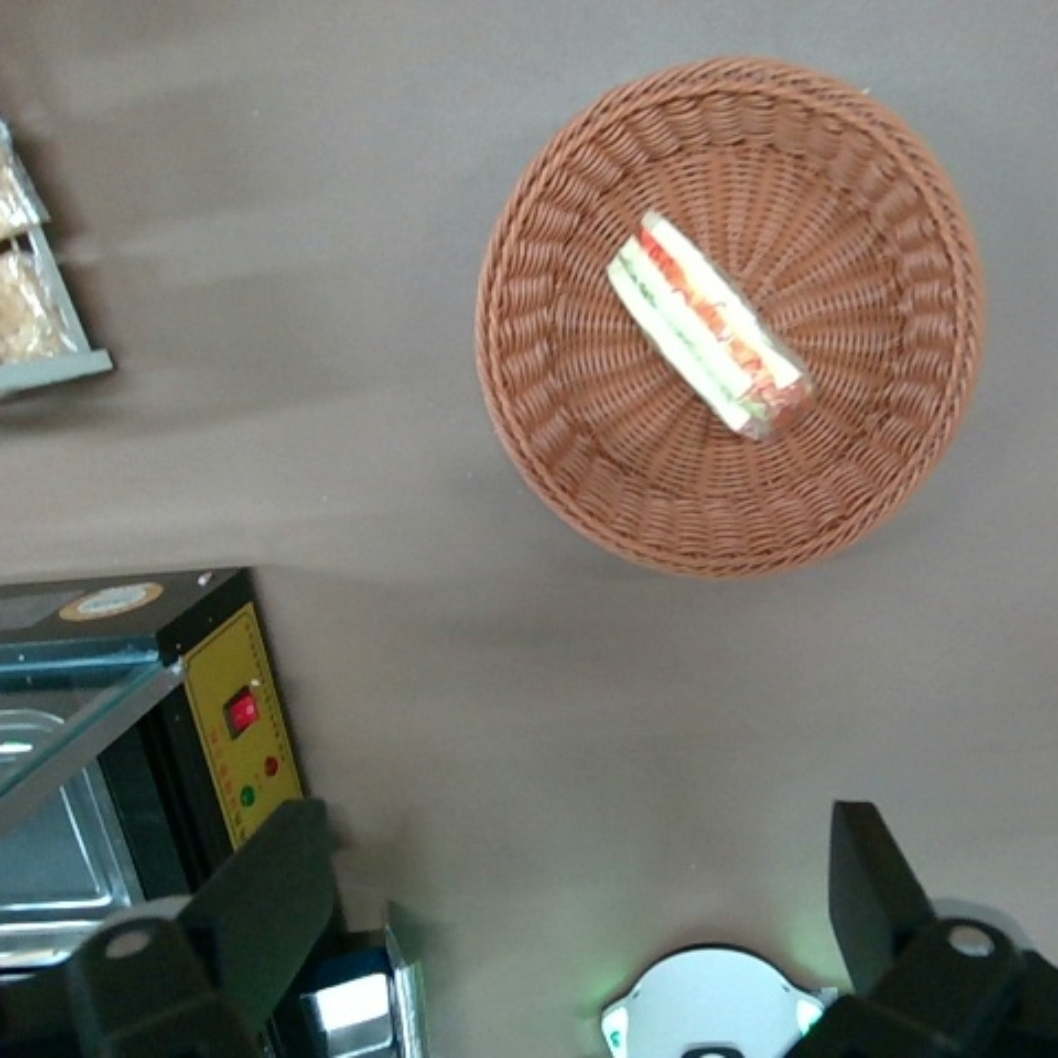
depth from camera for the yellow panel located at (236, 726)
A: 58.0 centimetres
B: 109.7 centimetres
A
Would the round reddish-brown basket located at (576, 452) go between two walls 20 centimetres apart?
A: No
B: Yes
A
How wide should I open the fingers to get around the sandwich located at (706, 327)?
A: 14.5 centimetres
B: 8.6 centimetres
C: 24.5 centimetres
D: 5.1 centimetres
D
